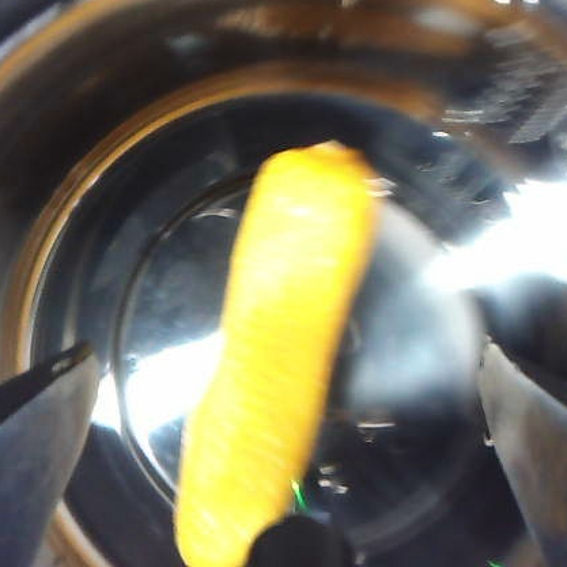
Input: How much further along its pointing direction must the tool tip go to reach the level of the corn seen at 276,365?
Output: 3.3 cm
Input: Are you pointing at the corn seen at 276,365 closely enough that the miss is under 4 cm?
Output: yep
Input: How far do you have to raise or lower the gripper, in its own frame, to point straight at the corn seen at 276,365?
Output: down 2.3 cm
